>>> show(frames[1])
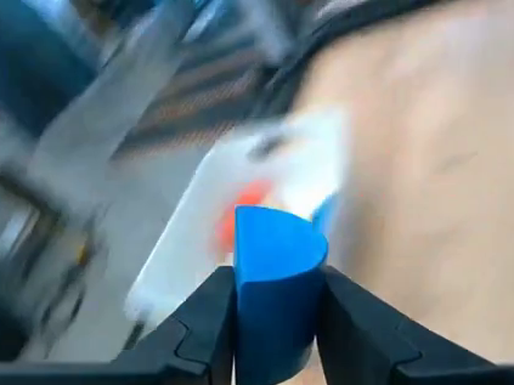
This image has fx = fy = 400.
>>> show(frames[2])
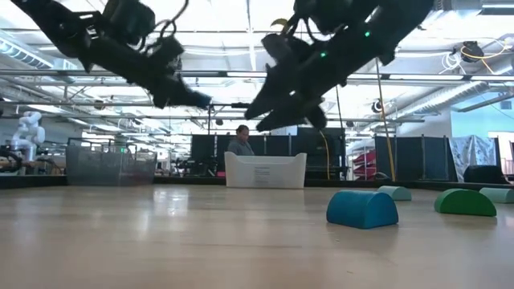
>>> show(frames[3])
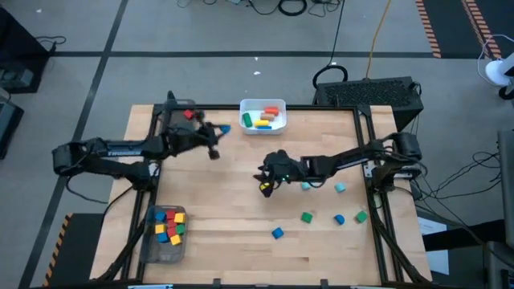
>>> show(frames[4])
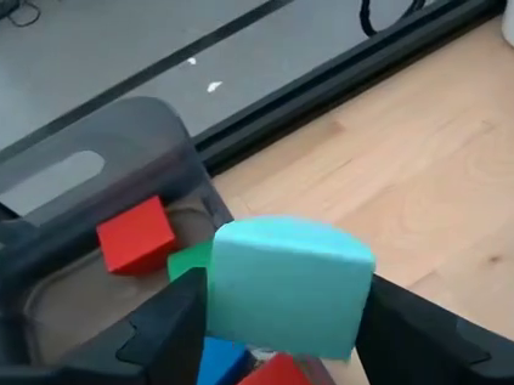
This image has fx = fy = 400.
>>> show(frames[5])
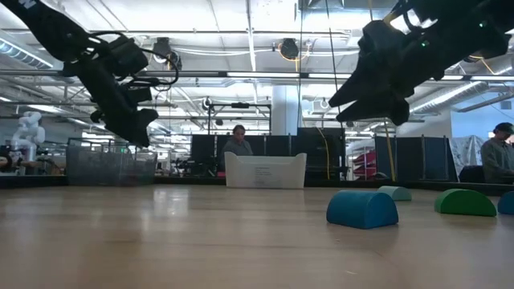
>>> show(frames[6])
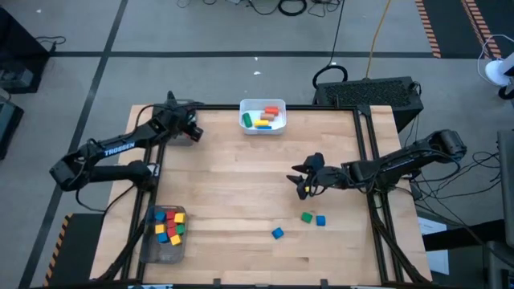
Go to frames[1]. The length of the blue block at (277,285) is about 5 centimetres.
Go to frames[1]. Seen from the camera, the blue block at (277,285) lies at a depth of 9 centimetres.
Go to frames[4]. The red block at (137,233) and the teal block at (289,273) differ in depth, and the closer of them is the teal block.
